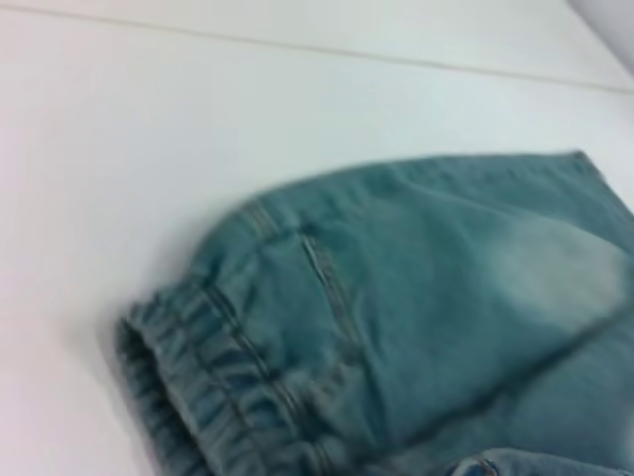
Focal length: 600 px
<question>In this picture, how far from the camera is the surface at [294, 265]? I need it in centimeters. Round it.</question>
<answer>Its depth is about 30 centimeters.</answer>
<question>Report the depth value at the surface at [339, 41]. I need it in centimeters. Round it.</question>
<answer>I'd estimate 48 centimeters.</answer>
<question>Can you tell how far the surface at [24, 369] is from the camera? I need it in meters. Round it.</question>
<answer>Estimated at 0.22 meters.</answer>
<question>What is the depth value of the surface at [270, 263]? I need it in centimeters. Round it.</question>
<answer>Roughly 29 centimeters.</answer>
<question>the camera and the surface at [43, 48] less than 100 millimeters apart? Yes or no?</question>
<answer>no</answer>
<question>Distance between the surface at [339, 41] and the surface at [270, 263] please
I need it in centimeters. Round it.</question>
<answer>It comes to 26 centimeters.</answer>
